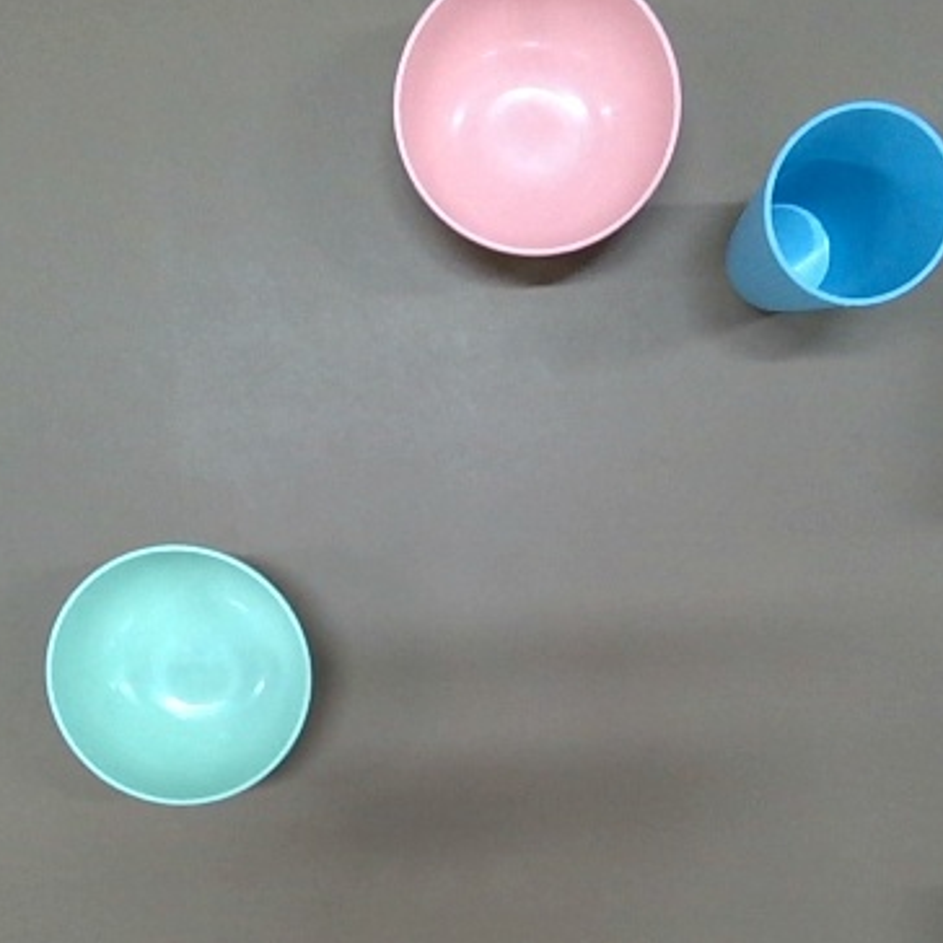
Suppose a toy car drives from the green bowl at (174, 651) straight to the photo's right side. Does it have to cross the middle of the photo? yes
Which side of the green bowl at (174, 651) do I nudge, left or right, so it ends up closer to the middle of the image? left
